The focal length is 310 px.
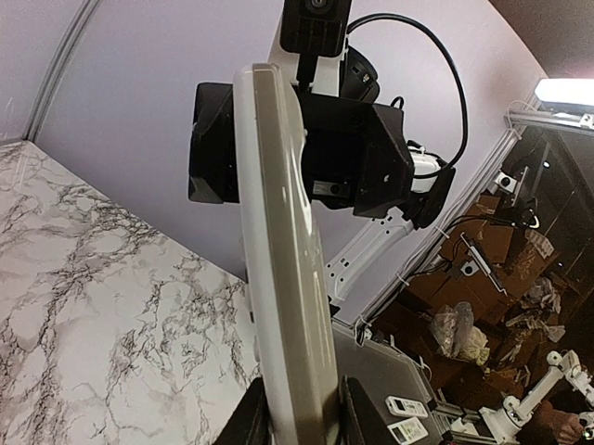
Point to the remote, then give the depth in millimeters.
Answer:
(283, 233), 77 millimeters

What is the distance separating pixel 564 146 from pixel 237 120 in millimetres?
3625

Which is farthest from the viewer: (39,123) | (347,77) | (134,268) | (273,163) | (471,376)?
(471,376)

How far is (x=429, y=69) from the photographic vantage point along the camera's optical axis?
2.001 feet

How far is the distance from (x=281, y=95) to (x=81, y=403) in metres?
0.366

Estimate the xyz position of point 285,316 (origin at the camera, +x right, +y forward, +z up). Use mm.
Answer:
(-4, 73, -21)

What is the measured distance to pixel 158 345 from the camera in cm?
39.8

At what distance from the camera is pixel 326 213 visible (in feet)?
2.337

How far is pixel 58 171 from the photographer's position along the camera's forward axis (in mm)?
539

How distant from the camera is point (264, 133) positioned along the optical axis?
8.0 centimetres

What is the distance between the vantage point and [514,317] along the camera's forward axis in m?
2.573

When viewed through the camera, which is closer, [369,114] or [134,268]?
[369,114]

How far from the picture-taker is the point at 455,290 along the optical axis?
7.153 ft

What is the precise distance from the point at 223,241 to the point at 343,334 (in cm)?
38.6

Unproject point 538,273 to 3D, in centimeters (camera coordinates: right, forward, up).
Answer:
(236.9, 251.5, -45.1)

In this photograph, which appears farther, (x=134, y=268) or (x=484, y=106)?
(x=484, y=106)

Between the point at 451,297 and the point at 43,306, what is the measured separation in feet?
8.015

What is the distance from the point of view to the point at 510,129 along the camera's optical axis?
0.666 meters
